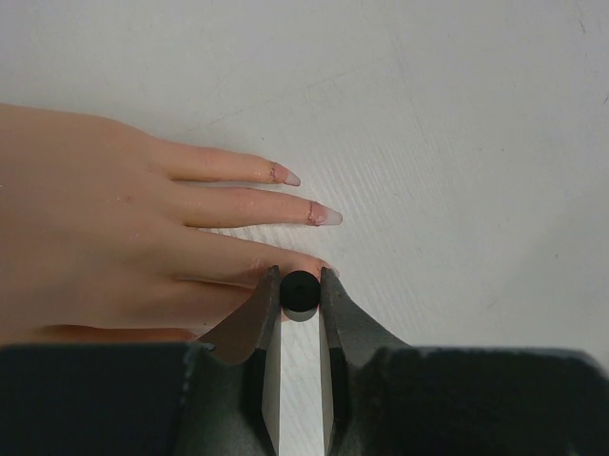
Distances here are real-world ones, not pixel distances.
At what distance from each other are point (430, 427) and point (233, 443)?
39 millimetres

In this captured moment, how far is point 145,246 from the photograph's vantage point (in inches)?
4.77

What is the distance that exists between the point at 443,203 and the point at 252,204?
0.136 metres

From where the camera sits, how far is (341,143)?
19.8cm

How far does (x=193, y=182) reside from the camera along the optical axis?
14.3cm

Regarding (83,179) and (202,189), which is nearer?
(83,179)

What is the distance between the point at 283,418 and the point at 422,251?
122mm

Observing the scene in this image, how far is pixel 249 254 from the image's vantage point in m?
0.147

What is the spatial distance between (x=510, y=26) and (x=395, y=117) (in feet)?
0.455

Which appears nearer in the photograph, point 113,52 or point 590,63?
point 113,52

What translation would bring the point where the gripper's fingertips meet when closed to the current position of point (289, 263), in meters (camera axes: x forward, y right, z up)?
(0.011, -0.006, 0.004)

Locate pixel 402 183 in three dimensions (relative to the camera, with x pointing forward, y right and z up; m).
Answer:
(0.218, 0.056, 0.029)

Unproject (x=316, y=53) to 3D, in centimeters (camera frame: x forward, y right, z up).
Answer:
(19.2, 0.5, 9.3)

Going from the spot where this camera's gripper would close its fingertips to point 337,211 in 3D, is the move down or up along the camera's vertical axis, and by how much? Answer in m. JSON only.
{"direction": "up", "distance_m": 0.029}

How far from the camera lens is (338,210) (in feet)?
0.645

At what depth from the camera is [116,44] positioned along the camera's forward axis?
0.488 ft

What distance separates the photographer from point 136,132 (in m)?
0.126

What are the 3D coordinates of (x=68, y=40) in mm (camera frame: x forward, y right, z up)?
(141, -91, 74)

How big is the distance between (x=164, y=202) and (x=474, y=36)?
0.239 m

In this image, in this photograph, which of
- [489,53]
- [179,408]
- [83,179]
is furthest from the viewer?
[489,53]

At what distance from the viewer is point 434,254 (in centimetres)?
22.9

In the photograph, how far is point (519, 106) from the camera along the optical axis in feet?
0.893

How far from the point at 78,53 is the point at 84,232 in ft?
0.259

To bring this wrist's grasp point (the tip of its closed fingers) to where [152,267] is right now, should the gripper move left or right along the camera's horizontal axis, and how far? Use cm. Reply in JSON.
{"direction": "left", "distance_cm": 5.0}

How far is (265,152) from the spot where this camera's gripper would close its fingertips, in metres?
0.065

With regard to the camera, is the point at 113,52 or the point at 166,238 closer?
the point at 166,238

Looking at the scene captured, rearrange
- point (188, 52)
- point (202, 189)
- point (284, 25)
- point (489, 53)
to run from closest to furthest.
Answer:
point (202, 189) < point (188, 52) < point (284, 25) < point (489, 53)
